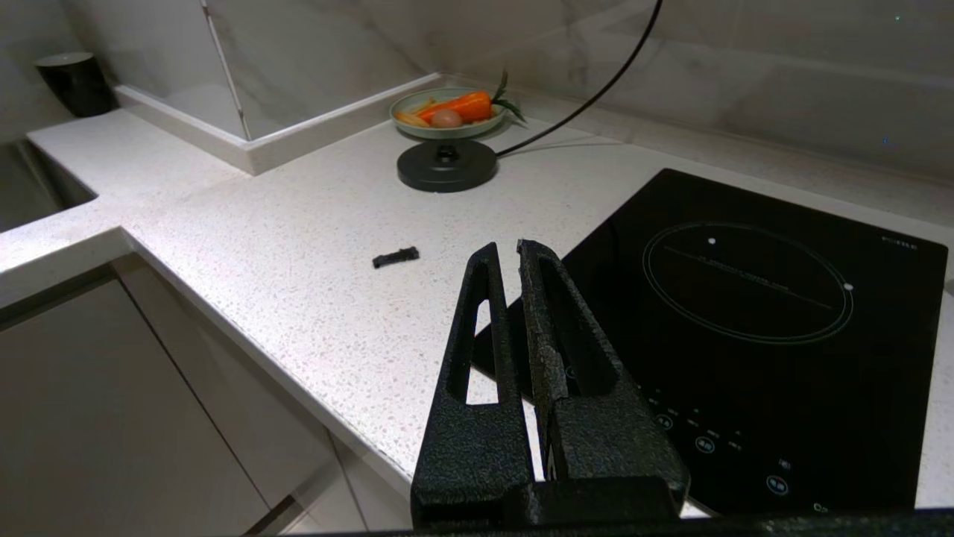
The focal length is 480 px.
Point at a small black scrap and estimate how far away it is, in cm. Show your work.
Pixel: (405, 254)
Edge pixels: (373, 263), (418, 251)
Size in pixels = √((418 − 373)² + (263 − 251)²) = 47 px
True size ≈ 5.0 cm
Depth = focal length × true size ÷ size in pixels = 480 × 5.0 ÷ 47 = 51.1 cm
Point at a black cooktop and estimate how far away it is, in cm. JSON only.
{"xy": [763, 300], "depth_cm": 44.5}
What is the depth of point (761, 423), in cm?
34.7
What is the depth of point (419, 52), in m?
0.85
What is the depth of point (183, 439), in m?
0.81
